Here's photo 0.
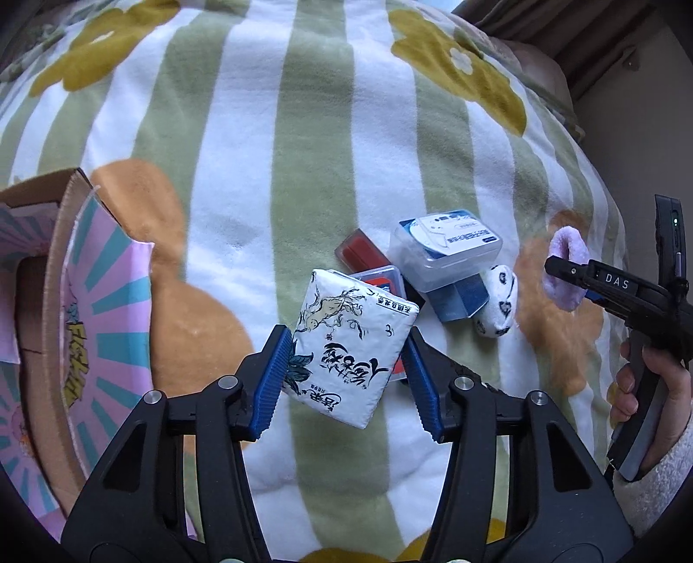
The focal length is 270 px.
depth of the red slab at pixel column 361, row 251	0.203 m
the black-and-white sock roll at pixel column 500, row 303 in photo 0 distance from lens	0.207 m
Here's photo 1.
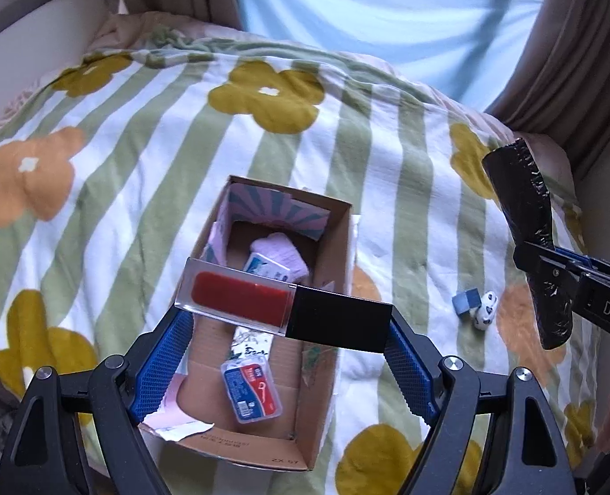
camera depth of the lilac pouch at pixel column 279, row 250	0.369 m
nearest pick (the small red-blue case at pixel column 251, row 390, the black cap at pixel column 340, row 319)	the black cap
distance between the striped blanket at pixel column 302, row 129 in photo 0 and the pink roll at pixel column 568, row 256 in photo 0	0.281 m
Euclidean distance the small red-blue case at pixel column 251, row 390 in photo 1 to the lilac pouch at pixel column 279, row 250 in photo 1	0.185 m
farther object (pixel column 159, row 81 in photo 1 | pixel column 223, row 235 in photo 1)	pixel column 159, row 81 in photo 1
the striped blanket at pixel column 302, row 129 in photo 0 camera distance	0.218 m
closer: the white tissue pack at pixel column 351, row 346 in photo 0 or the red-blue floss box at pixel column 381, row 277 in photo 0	the white tissue pack
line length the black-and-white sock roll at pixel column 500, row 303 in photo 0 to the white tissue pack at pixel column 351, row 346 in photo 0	0.169 m
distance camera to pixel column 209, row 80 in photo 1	0.547 m
